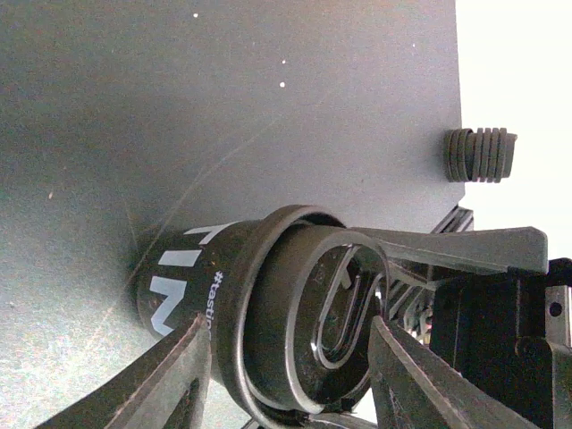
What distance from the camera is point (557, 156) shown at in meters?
0.61

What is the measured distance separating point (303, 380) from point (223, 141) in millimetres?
154

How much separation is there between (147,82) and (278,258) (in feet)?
0.42

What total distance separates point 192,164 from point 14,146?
0.09 metres

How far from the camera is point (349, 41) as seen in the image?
33.1cm

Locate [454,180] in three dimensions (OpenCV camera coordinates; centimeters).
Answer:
(27.5, -6.1, 57.4)

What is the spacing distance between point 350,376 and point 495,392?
61 millimetres

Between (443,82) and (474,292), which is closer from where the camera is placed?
(474,292)

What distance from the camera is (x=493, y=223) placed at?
73.0cm

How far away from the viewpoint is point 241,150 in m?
0.23

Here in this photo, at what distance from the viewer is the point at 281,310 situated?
10.9 centimetres

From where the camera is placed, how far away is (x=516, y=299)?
155 mm

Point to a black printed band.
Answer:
(183, 286)

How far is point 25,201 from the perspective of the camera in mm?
144

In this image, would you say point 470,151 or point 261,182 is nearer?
point 261,182

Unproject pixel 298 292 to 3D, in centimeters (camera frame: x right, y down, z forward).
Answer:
(0.3, 2.4, 11.0)

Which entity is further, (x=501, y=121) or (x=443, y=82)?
(x=501, y=121)

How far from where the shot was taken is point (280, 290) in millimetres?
111
